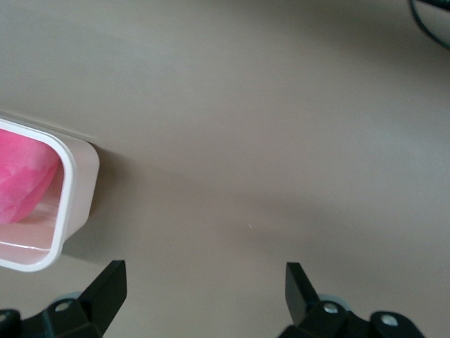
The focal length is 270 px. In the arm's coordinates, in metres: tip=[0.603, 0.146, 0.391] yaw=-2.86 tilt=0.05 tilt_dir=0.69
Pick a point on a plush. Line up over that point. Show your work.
Plush: at (29, 161)
Spot straight below the gripper: (228, 173)
Offset right in the image ≈ -0.334 m
Offset up in the image ≈ 0.038 m
Image right, in the arm's axes = (cos(yaw), sin(yaw)) = (cos(-2.86), sin(-2.86)) = (-0.961, -0.278)
Image up, in the arm's axes = (-sin(yaw), cos(yaw)) = (0.278, -0.961)
Move = offset right × image right + offset up × image up = -0.334 × (-0.961, -0.278) + 0.038 × (0.278, -0.961) = (0.332, 0.056) m
Target = tip + move = (0.603, 0.146) + (0.332, 0.056) = (0.935, 0.202) m
Distance to move = √(0.332² + 0.056²) = 0.337 m
Already lined up (within 0.02 m)? 0.337 ≥ 0.02, so no
